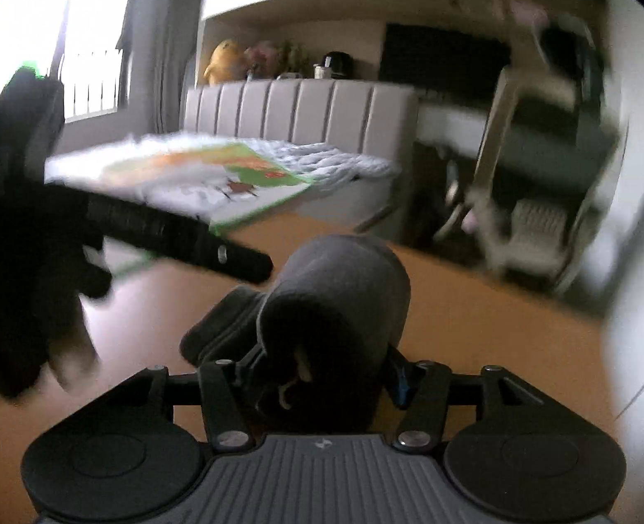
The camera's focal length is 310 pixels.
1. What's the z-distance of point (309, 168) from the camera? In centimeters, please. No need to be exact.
Close to 86 centimeters.
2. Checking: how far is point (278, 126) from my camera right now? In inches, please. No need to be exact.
Around 56 inches.
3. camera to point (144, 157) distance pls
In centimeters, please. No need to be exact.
96 centimeters or so.
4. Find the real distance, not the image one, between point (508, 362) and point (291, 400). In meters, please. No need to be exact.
About 0.22 meters, straight-line.
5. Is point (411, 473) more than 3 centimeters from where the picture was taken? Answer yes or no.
yes
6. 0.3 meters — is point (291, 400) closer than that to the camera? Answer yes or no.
yes
